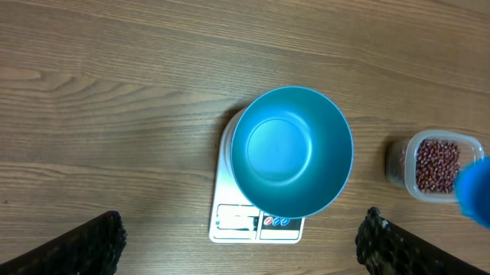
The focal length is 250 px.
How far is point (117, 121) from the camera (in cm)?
35.3
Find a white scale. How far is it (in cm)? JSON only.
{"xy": [240, 224], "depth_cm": 38.2}
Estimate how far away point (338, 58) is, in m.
0.45
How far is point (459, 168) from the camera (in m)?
0.46
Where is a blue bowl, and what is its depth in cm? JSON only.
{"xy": [293, 145], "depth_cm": 38.5}
